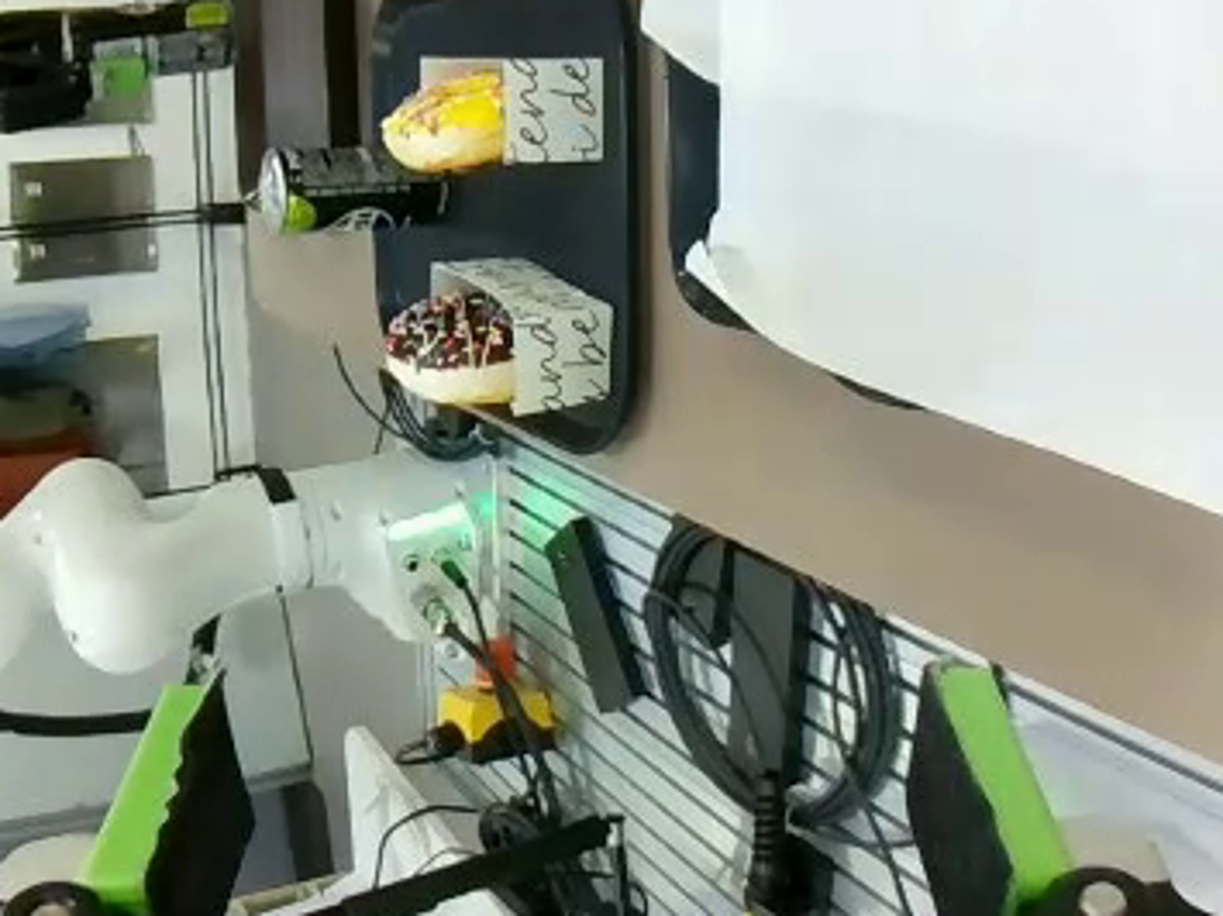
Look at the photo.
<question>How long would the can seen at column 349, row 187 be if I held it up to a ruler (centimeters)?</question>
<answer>12.0 cm</answer>
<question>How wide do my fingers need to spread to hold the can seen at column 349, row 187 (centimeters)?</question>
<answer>5.1 cm</answer>
